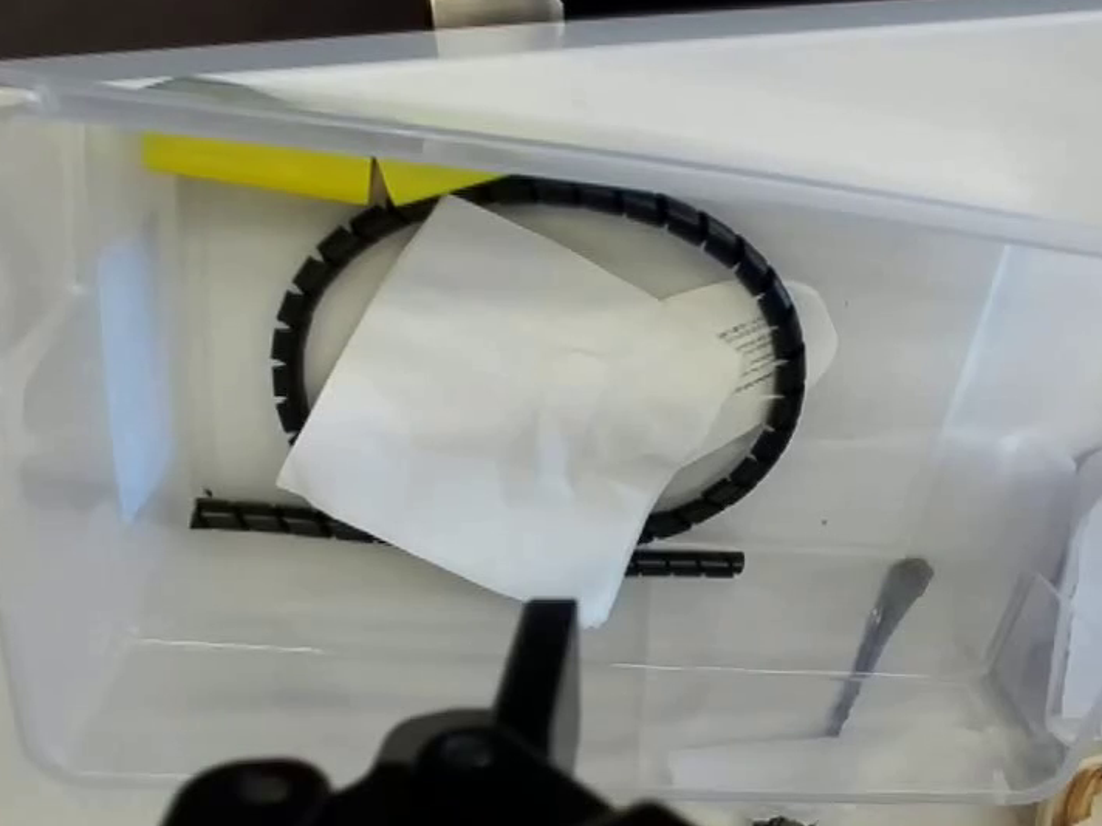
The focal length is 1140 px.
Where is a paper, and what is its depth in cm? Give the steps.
Pixel: (523, 392)
Endpoints: (356, 330), (655, 495)
Span in the image = √((655 - 356)² + (495 - 330)²) = 342 px
Actual span ≈ 12.0 cm
Depth = focal length · actual span / span in the image = 1140 · 12.0 / 342 = 40.0 cm
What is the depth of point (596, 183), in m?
0.349
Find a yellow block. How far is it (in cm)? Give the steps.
Pixel: (268, 167)
Endpoints: (143, 153), (368, 181)
Span in the image = √((368 - 143)² + (181 - 153)²) = 227 px
Actual span ≈ 6.5 cm
Depth = focal length · actual span / span in the image = 1140 · 6.5 / 227 = 32.6 cm
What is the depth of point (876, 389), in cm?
42.2
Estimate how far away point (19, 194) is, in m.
0.328
